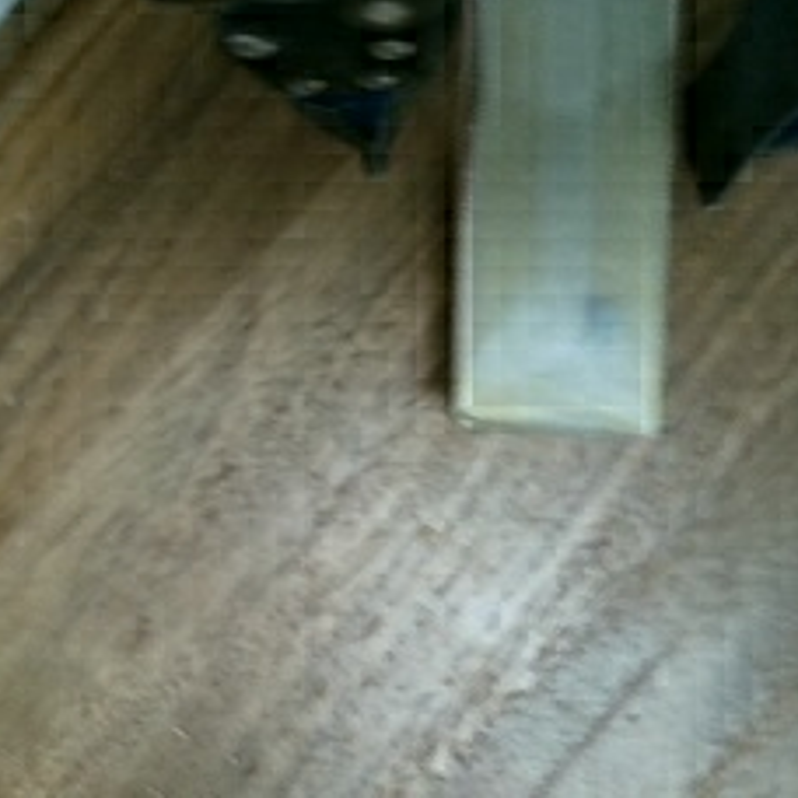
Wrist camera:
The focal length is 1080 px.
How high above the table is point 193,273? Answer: It's 0.000 meters up.
